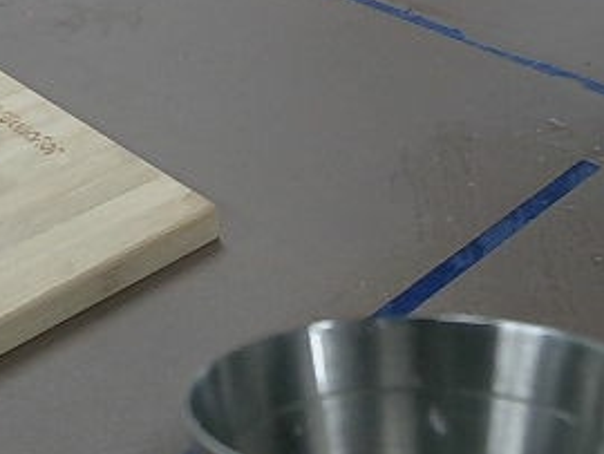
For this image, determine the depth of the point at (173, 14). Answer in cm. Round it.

It's about 65 cm away.

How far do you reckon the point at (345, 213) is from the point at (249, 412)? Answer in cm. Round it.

I get 34 cm.

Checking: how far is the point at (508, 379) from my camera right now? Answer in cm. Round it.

Roughly 14 cm from the viewpoint.

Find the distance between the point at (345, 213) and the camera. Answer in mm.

Somewhere near 470 mm.

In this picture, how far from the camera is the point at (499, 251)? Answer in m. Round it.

The point at (499, 251) sits about 0.45 m away.

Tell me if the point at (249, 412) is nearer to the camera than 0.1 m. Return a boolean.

False

